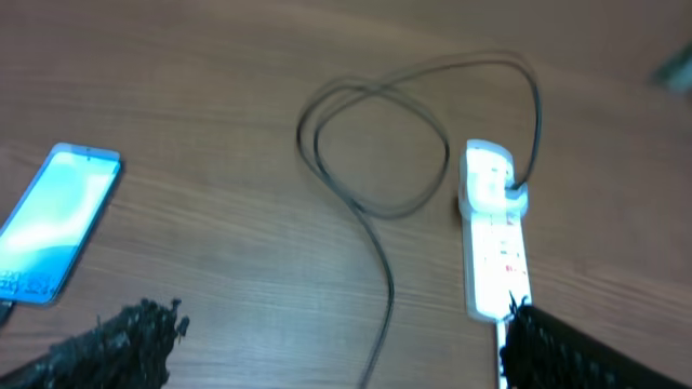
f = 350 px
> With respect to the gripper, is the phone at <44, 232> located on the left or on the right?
Going by the photo, left.
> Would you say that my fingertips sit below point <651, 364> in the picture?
No.
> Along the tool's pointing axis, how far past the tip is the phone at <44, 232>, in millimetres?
219 millimetres in the pointing direction.
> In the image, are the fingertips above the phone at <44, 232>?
No.
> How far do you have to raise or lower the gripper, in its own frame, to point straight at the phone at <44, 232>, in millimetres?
It's 105 millimetres down.
